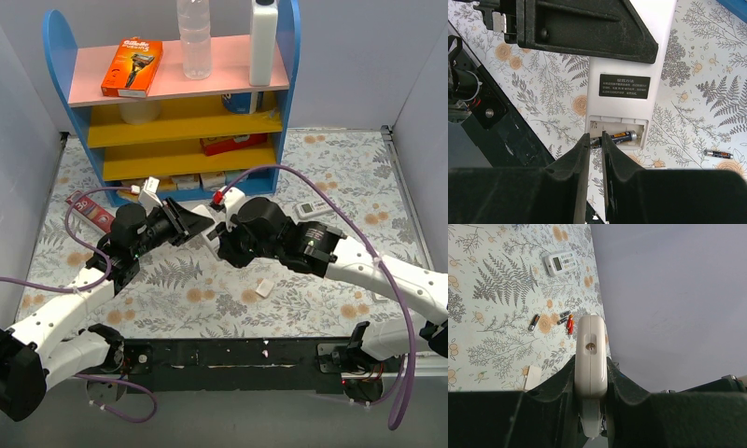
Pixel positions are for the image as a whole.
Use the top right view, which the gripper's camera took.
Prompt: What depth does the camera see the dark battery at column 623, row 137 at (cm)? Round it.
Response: About 15cm from the camera.

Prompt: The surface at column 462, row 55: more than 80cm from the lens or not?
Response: Nope

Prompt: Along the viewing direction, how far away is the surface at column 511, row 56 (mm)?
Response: That's 395mm.

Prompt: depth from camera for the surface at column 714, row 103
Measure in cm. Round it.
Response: I'd estimate 32cm.

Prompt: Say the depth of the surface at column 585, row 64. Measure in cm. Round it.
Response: 37cm from the camera.

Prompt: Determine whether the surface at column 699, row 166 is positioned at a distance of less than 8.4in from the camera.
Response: Nope

